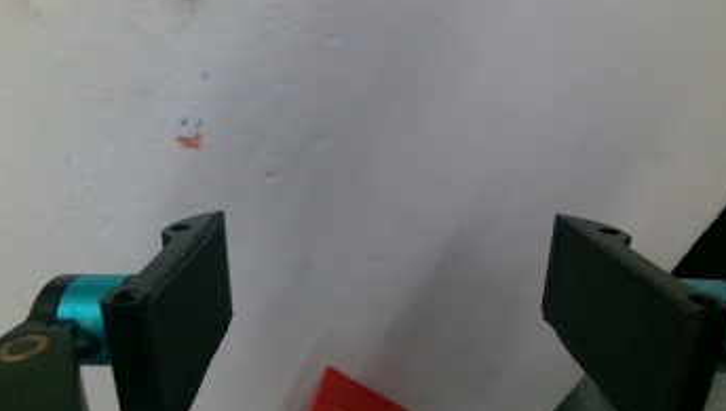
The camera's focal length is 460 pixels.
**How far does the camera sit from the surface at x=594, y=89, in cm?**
approx. 13 cm

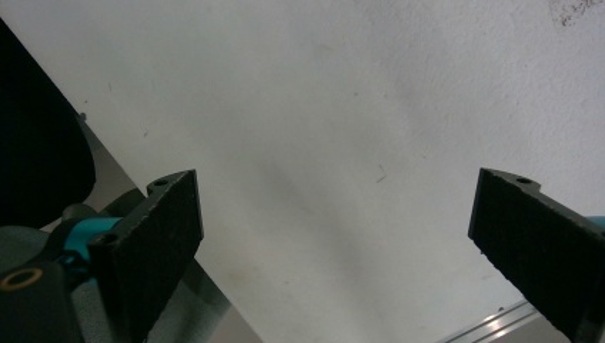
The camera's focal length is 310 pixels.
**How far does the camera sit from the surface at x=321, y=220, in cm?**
approx. 14 cm

